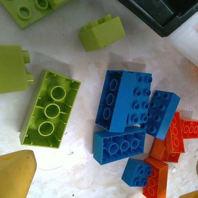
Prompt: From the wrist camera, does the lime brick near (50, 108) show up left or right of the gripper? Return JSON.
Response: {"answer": "left"}

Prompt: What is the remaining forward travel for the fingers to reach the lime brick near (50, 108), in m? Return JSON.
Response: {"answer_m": 0.056}

